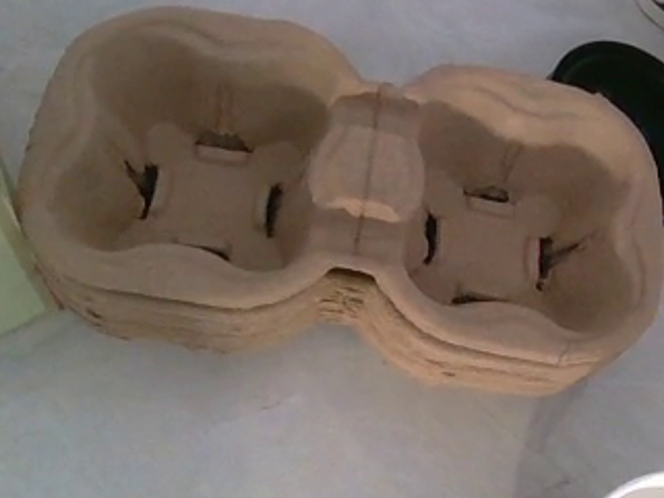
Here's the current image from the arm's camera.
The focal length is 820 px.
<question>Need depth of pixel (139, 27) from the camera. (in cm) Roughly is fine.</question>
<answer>28 centimetres</answer>
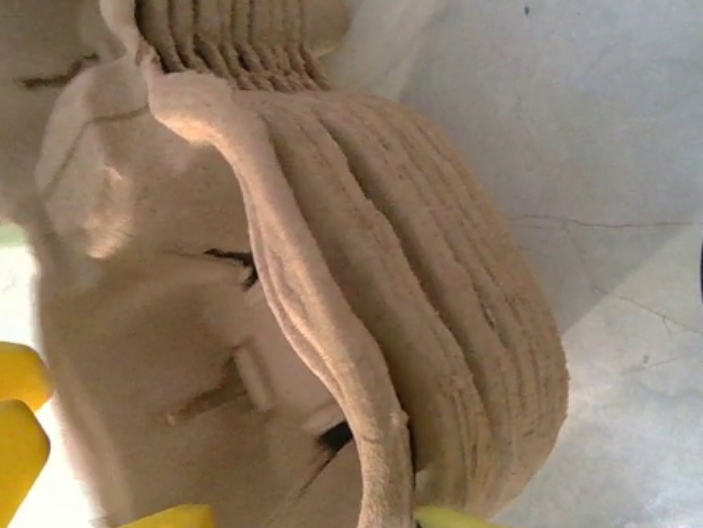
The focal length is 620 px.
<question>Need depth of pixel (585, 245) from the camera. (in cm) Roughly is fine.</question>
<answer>16 centimetres</answer>
